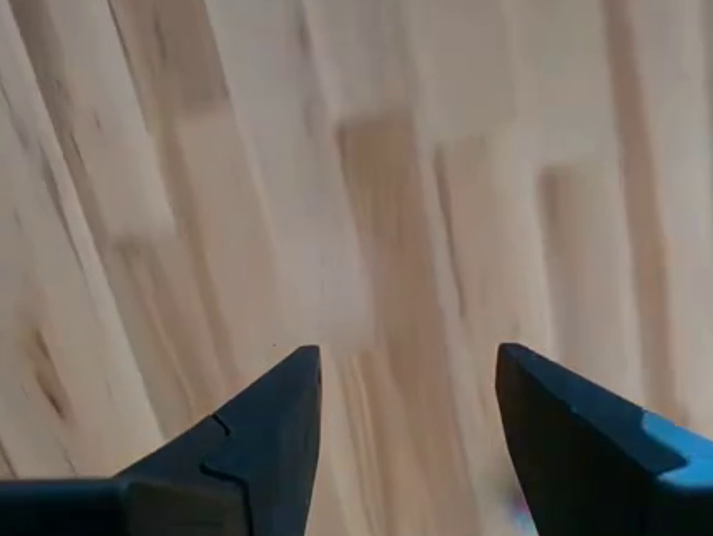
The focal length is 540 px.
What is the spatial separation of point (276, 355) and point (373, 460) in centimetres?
8.3

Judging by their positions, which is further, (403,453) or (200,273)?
(403,453)

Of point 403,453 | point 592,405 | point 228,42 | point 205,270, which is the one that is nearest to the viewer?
point 592,405

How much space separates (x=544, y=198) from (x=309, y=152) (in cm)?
11.8

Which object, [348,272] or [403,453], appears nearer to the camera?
[348,272]

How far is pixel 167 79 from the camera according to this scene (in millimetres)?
255

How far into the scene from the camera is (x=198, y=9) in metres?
0.248

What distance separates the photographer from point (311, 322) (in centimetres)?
28.5

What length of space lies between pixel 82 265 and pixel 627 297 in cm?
28.4

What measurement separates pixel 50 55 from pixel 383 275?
0.622 feet

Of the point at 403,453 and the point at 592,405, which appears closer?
the point at 592,405

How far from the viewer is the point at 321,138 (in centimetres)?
26.1

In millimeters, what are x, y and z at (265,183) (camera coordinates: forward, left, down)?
(267, 45, -41)

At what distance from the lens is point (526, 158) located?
262 mm

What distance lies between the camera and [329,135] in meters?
0.261

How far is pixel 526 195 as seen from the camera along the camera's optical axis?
0.267 metres

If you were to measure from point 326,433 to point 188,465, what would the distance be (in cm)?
25.1

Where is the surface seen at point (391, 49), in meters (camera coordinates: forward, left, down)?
(0.251, -0.016, -0.102)

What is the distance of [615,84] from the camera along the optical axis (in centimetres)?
25.3

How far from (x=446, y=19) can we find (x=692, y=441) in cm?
22.7

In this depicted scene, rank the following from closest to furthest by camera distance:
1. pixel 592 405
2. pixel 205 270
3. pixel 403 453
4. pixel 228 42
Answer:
pixel 592 405, pixel 228 42, pixel 205 270, pixel 403 453

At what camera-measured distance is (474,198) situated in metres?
0.268

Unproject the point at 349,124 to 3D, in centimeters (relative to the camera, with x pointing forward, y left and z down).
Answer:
(25.9, 0.3, -6.9)
